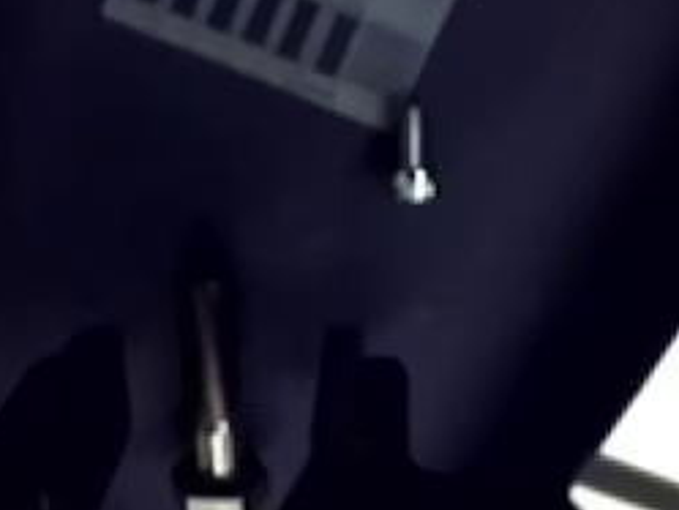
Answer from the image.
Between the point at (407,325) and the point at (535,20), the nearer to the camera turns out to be the point at (535,20).
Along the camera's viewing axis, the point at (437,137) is 16.7 cm out.
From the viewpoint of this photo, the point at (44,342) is 19.1 cm away.
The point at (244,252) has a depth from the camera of 17.9 cm.
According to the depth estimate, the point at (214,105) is 16.7 cm from the camera.
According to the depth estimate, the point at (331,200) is 17.4 cm from the camera.
